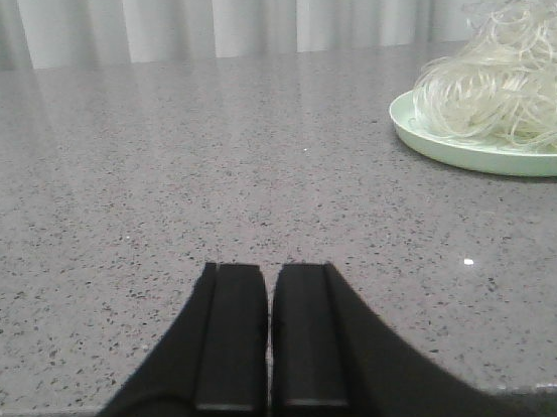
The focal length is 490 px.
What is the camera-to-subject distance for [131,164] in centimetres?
39.8

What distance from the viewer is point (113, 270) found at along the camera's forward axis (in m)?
0.270

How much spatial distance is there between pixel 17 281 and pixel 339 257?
0.172m

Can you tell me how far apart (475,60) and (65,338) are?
0.335 metres

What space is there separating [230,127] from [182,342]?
1.285 ft

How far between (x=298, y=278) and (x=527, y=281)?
0.173m

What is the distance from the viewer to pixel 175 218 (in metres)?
0.316

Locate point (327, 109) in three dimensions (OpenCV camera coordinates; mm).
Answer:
(49, -99, 491)

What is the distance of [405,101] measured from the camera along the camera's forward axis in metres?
0.435

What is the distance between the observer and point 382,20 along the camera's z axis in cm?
74.4

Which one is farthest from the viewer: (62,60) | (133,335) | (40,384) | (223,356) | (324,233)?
(62,60)

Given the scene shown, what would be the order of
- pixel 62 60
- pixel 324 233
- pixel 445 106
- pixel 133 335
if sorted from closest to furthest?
pixel 133 335 < pixel 324 233 < pixel 445 106 < pixel 62 60

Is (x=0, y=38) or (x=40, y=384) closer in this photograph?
(x=40, y=384)

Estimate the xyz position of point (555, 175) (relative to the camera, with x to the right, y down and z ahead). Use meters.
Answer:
(0.179, -0.021, 0.324)

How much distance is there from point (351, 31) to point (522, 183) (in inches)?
20.04

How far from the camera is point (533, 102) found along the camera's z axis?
1.118ft

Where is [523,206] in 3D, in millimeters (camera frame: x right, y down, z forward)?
(146, -1, 300)

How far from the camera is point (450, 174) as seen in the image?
34.3cm

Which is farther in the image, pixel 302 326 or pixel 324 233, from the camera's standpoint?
pixel 324 233

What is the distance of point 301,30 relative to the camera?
29.21 inches

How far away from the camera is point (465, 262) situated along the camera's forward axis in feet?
0.839

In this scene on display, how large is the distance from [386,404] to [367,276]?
0.612ft

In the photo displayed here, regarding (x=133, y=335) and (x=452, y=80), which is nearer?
(x=133, y=335)
